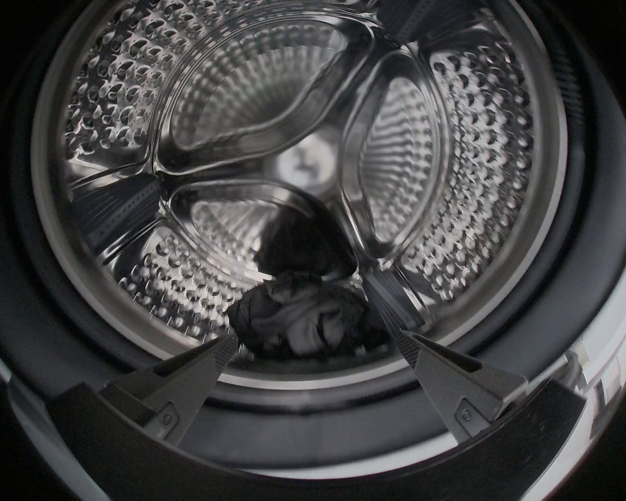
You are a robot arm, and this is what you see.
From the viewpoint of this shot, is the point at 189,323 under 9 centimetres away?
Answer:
no
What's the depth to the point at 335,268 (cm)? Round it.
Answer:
34 centimetres, roughly.
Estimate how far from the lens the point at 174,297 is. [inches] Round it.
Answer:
Roughly 8 inches from the viewpoint.
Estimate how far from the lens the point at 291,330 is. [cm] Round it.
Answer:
About 23 centimetres from the camera.
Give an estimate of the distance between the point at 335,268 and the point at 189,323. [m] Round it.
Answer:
Approximately 0.27 metres.
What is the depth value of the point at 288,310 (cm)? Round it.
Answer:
The camera is 25 centimetres from the point at 288,310.
